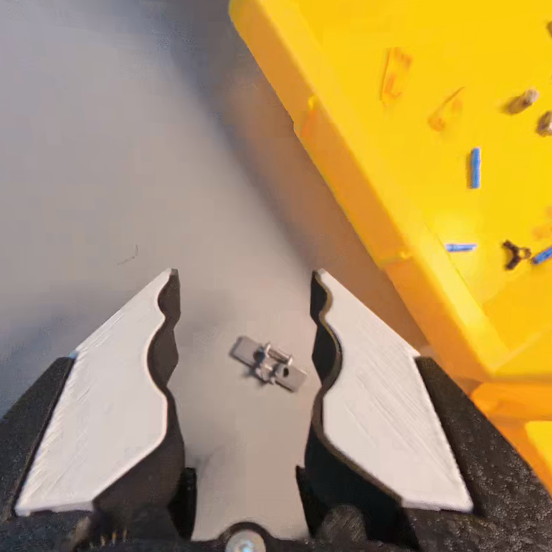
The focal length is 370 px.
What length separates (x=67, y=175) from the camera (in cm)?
17.9

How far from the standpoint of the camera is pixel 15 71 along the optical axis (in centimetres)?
18.2

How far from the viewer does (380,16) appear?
9.48 inches

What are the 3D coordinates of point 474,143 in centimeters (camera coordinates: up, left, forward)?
(7.6, -11.5, 24.1)

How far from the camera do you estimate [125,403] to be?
75 millimetres

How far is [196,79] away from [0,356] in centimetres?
16.8

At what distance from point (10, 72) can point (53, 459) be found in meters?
0.197

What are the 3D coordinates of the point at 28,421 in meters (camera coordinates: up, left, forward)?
(-0.029, 0.050, 0.069)

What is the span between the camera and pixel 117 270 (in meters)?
0.177

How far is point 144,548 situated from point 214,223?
0.161 metres

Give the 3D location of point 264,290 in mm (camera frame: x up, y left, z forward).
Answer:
(-9, 8, 194)

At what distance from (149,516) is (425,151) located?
23.1 cm

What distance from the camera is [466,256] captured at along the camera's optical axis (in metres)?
0.225

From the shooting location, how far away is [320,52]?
167 millimetres

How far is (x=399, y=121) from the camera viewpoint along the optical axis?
230 millimetres

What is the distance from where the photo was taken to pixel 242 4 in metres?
0.175
